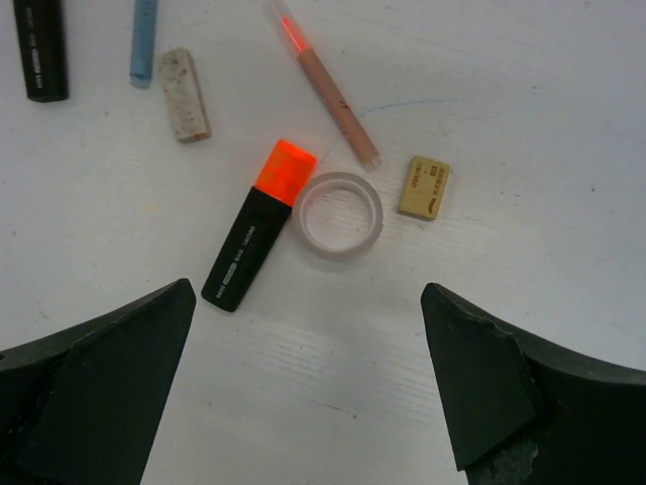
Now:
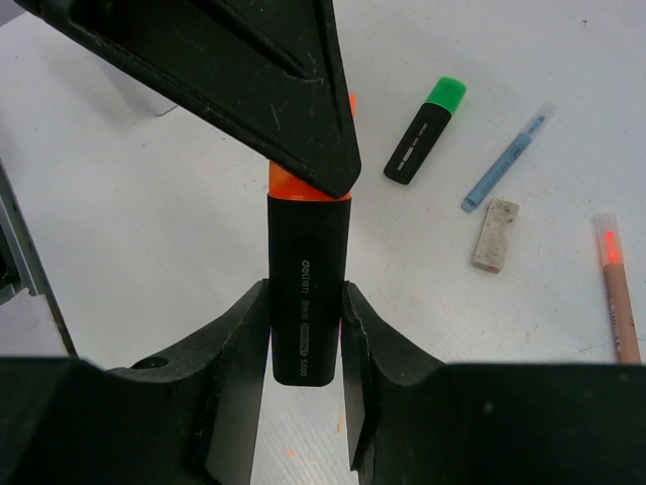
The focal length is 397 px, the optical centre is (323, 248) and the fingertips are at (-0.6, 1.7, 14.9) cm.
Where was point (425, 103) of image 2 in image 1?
out of view
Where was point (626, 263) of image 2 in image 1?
[314, 43]
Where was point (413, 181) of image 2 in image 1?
[73, 89]
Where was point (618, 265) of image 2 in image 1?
[307, 51]
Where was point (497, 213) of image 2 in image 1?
[167, 72]
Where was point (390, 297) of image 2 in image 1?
[130, 230]
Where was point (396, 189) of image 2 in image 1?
[60, 110]
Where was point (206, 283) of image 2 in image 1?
out of view
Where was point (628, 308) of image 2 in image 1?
[335, 92]
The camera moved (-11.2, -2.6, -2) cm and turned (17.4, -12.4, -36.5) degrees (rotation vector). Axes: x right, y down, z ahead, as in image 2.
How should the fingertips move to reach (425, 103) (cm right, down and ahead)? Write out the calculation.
In image 1: out of view, so can't triangulate
Estimated depth ≈ 33.7 cm
Right of the camera = (x - centre x) · depth / focal length = (425 - 323) · 33.7 / 397 = 8.7 cm
Down from the camera = (y - centre y) · depth / focal length = (103 - 248) · 33.7 / 397 = -12.3 cm
Offset = (right, down, depth) - fingertips = (8.7, -12.3, 33.7) - (-0.6, 1.7, 14.9) = (9.3, -14.0, 18.8) cm
Would closing now pinch that exact spot? no
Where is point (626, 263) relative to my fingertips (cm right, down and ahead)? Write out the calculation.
In image 1: (314, 43)
Lens distortion: small
Without the rotation = (314, 43) rotated by (-17.4, 12.4, 36.5) degrees = (476, 224)
Parallax in x = 476 - 626 = -150 px
Pixels from centre = 476 - 323 = 153 px
Depth = (focal length · move right - pixels from centre · move ahead) / parallax = (397 · (-11.2) - 153 · (-2)) / (-150) = (-4446.4 - (-306)) / (-150) = -4140.4 / (-150) = 27.6 cm
Right of the camera ≈ 21.4 cm
Down from the camera ≈ 1.0 cm
Offset = (right, down, depth) - fingertips = (21.4, 1.0, 27.6) - (-0.6, 1.7, 14.9) = (22.0, -0.7, 12.7) cm
Would closing now pinch that exact spot? no
